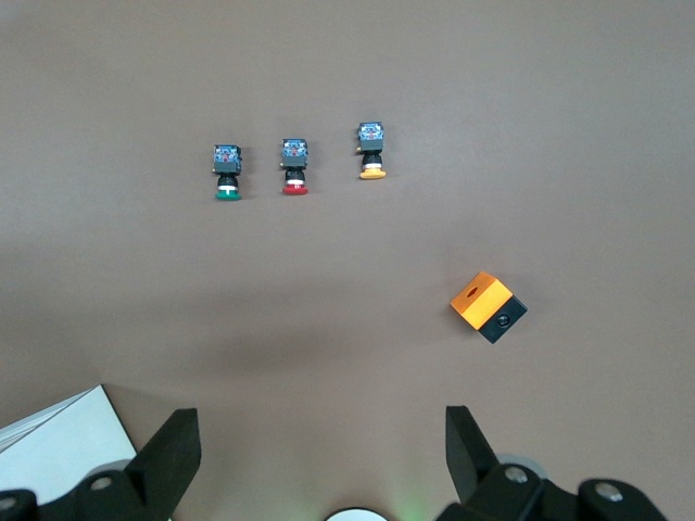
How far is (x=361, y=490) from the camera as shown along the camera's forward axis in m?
0.714

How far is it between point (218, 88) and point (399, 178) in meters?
0.305

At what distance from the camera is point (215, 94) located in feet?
2.073

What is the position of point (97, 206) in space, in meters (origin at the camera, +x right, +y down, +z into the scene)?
(-0.397, -0.087, 0.655)

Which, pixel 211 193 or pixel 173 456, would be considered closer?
pixel 173 456

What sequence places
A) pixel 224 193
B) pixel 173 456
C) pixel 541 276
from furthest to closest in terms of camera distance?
1. pixel 541 276
2. pixel 224 193
3. pixel 173 456

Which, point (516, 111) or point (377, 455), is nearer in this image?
point (516, 111)

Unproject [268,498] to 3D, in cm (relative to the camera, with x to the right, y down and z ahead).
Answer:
(-14.0, 40.7, 71.7)

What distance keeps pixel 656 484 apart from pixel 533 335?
344 millimetres

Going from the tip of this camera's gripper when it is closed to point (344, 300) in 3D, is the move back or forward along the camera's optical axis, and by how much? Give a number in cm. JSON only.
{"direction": "forward", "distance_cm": 50.7}

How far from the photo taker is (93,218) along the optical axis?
65.7 cm

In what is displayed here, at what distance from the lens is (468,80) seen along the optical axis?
2.054 ft

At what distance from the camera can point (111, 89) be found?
0.632m

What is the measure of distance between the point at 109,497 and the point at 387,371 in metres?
0.611

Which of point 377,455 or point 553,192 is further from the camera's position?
point 377,455

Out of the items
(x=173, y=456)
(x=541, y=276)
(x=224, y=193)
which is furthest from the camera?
(x=541, y=276)

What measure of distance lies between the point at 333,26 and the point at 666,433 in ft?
2.775

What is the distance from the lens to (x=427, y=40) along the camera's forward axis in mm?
619

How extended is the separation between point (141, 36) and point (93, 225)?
297 mm

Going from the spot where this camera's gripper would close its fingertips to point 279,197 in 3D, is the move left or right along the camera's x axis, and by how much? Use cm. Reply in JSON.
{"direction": "left", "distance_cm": 9.8}

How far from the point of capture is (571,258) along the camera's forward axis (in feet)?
2.162

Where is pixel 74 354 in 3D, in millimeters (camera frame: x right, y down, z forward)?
(-453, 152, 685)

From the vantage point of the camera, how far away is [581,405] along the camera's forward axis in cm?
69.1

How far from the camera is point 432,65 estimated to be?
2.047ft

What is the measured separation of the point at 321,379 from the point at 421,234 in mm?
285

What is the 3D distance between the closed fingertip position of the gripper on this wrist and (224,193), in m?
0.518

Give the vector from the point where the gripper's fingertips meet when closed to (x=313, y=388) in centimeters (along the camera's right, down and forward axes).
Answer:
(-5.0, 14.7, 52.6)
